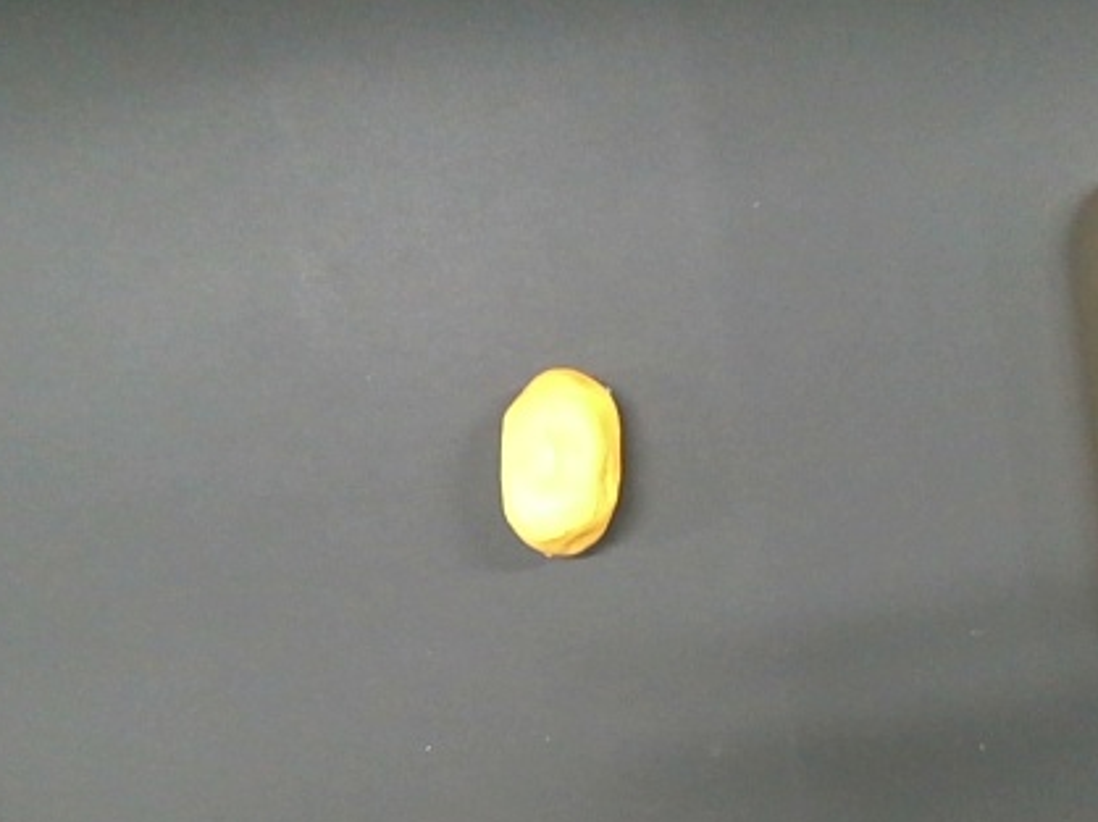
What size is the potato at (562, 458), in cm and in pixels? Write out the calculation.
True size ≈ 9.4 cm
Opposite edges: (562, 368), (562, 555)
Apparent size = 555 − 368 = 187 px
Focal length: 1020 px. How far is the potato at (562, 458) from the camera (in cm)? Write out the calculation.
Distance = focal length × true size / apparent size = 1020 × 9.4 / 187 = 51.3 cm
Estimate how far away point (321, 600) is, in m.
0.56
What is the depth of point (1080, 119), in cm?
51.5
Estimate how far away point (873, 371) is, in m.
0.54
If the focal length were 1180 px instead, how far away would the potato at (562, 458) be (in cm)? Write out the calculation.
Distance = focal length × true size / apparent size = 1180 × 9.4 / 187 = 59.3 cm
